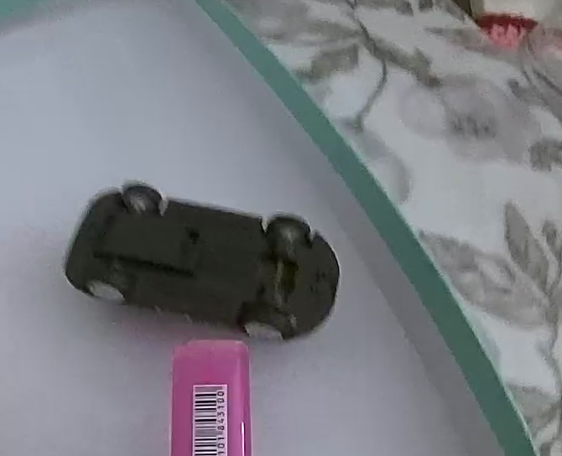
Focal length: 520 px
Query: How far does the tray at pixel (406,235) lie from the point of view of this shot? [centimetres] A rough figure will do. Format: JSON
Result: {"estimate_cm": 15}
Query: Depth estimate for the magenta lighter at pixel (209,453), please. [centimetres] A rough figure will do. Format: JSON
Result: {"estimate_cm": 11}
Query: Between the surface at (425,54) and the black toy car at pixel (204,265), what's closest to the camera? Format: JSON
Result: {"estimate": "black toy car at pixel (204,265)"}
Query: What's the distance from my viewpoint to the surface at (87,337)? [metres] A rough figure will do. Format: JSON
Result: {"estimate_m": 0.15}
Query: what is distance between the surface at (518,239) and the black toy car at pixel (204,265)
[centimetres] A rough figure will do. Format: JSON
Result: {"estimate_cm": 13}
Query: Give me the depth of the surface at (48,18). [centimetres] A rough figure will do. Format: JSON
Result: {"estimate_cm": 23}
